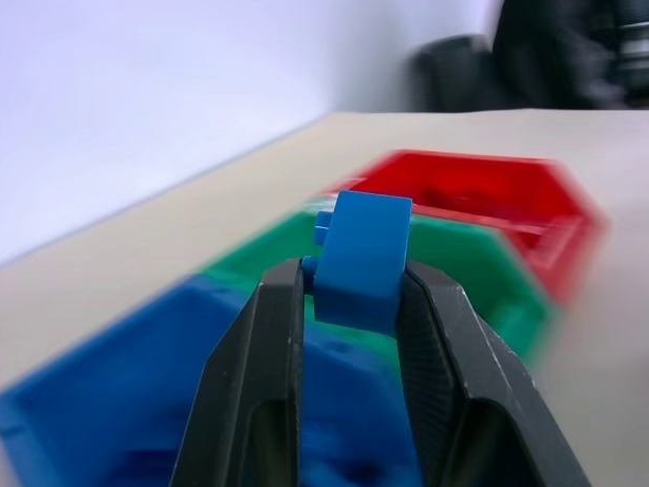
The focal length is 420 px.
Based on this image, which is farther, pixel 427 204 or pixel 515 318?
pixel 427 204

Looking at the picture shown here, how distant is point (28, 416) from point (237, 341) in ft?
0.582

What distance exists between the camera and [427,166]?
39.2cm

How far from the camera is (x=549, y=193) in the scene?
0.327 m

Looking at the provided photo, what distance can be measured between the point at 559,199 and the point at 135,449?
1.093ft

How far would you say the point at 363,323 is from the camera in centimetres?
9.1

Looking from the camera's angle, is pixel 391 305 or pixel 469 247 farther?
pixel 469 247

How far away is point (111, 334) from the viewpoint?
0.691 feet

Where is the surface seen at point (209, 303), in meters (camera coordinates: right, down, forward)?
(-0.066, 0.035, 0.237)

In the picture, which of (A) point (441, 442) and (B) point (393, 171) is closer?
(A) point (441, 442)

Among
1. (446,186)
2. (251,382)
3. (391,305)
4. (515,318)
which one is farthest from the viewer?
(446,186)

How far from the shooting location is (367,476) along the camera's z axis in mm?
175

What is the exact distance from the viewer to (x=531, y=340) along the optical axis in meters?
0.236

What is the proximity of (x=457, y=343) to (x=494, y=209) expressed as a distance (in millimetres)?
322

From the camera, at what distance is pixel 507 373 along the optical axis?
6.1 cm

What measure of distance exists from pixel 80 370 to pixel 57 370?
0.010m

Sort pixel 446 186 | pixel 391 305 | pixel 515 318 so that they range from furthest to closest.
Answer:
pixel 446 186 > pixel 515 318 > pixel 391 305

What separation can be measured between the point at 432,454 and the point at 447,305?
0.079 ft

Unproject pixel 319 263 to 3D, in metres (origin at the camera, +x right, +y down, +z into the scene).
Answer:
(-0.001, 0.004, 0.093)

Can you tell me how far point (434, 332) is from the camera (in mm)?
67

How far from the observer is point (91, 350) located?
205 millimetres

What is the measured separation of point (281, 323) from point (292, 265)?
23 mm

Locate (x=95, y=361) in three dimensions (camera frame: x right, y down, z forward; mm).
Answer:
(-115, 60, 206)
